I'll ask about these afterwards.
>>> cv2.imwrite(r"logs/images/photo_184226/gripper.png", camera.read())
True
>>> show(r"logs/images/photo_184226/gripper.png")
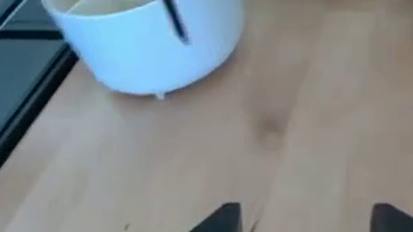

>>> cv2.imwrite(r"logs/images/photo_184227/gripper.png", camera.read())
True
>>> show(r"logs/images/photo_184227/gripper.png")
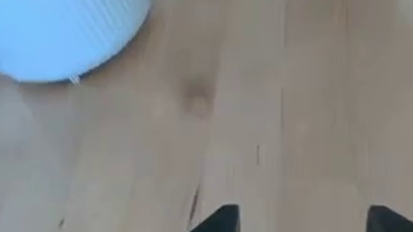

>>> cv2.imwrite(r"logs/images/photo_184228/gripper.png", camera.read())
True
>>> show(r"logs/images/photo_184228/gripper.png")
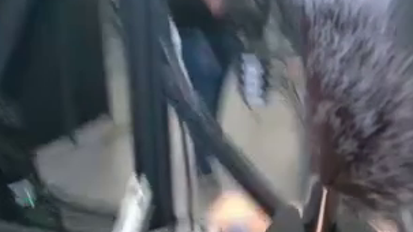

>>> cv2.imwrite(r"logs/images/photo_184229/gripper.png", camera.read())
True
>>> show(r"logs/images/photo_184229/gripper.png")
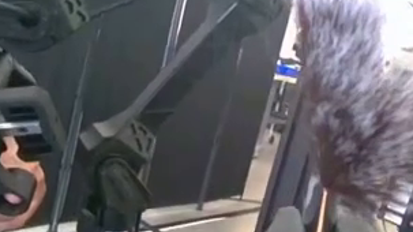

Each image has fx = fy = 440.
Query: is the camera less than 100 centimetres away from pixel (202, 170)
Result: No
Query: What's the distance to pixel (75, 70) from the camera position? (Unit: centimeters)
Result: 223.0
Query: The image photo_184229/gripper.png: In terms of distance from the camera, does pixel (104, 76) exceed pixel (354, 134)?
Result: Yes
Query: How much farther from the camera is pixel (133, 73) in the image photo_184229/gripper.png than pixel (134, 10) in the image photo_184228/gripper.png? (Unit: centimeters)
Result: 196.9
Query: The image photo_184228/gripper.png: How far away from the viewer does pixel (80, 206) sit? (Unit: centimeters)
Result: 62.2
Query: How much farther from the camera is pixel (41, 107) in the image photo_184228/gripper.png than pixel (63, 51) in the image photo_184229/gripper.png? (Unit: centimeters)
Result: 71.1
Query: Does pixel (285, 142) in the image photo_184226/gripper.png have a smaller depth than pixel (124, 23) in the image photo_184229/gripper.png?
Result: Yes
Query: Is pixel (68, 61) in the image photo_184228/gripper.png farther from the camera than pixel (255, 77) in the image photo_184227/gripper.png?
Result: Yes
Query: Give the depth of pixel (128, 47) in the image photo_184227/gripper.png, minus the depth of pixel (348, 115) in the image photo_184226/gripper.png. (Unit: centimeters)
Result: 6.2
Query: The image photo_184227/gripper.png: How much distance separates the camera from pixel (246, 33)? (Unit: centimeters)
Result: 34.7
